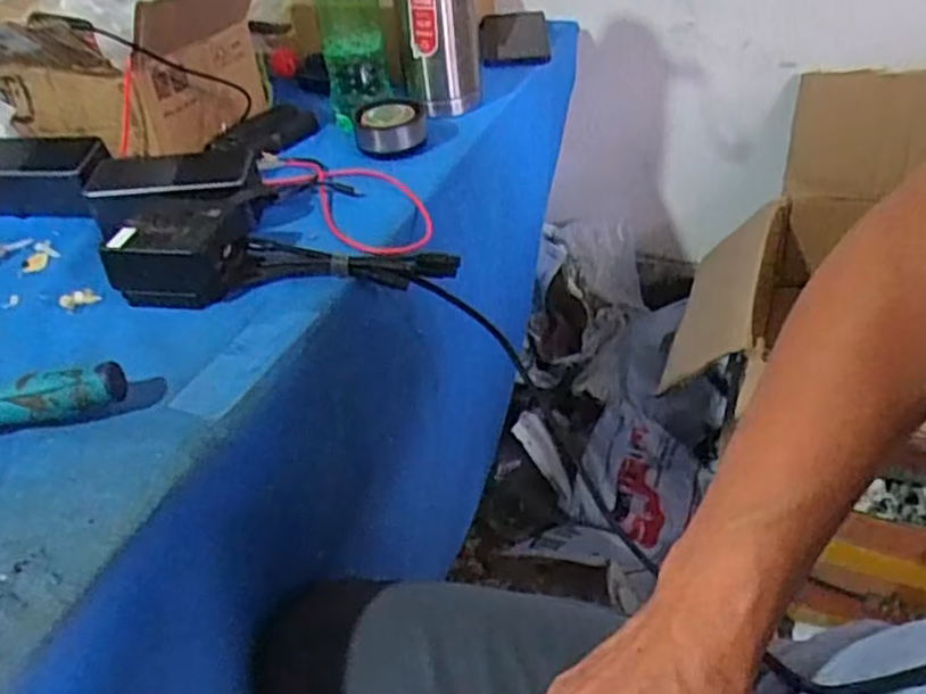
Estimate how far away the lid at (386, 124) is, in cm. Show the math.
Edge pixels: (353, 127), (427, 127)
True size ≈ 6.9 cm
Size in pixels = 427 − 353 = 74 px
Focal length ≈ 790 px
Depth = focal length × true size / size in pixels = 790 × 6.9 / 74 = 73.7 cm
